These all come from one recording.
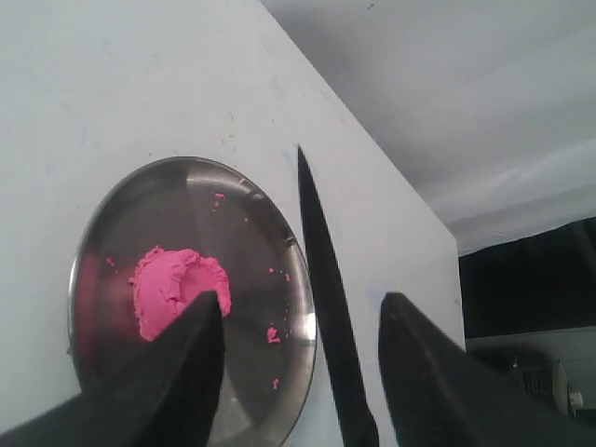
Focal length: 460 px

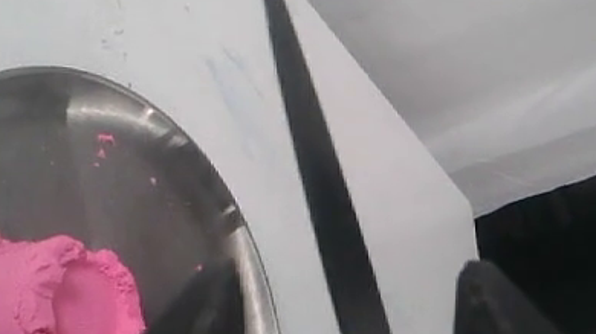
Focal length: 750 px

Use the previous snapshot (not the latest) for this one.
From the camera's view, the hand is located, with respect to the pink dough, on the right.
